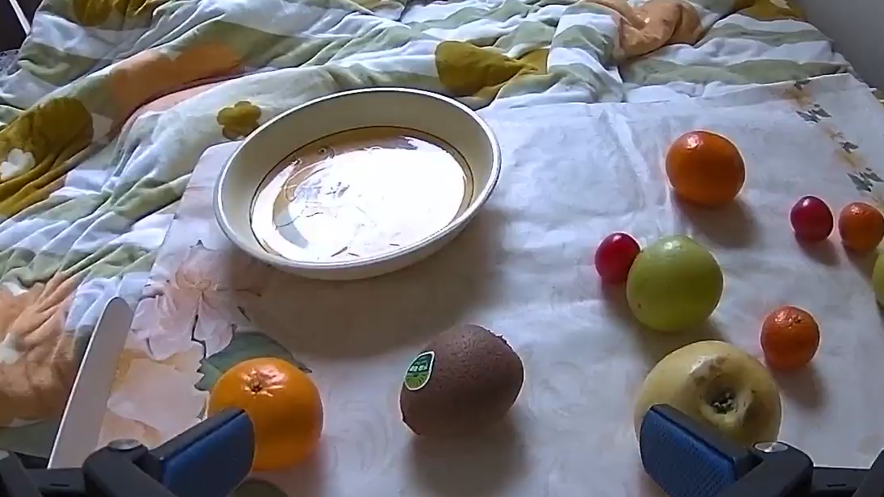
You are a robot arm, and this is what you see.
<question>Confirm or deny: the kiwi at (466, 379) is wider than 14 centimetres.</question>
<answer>No.</answer>
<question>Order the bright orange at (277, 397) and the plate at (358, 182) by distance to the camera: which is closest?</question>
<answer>The bright orange.</answer>
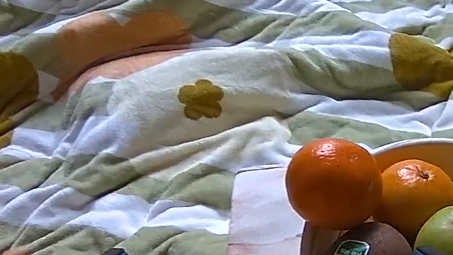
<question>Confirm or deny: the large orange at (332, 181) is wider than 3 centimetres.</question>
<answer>Yes.</answer>
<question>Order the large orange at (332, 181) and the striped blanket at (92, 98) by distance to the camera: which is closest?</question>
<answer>The large orange.</answer>
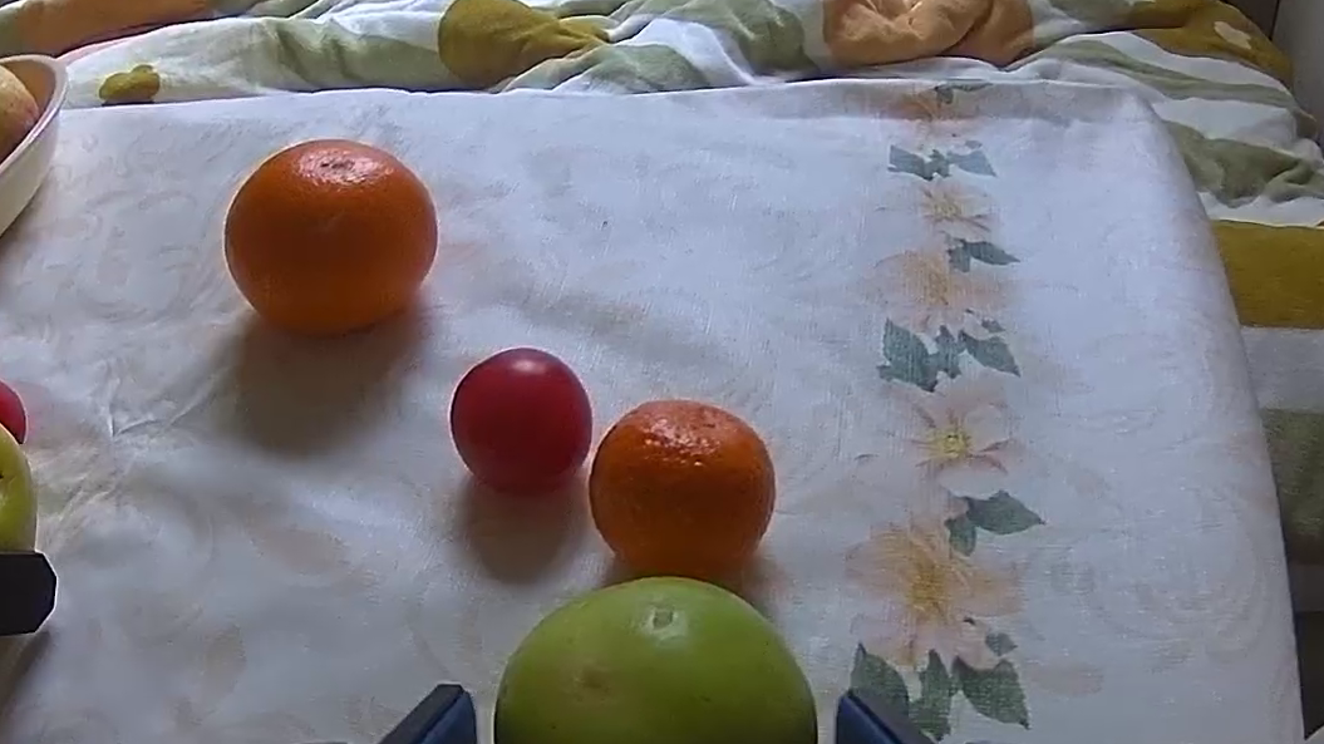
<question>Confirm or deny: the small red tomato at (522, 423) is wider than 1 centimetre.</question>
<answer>Yes.</answer>
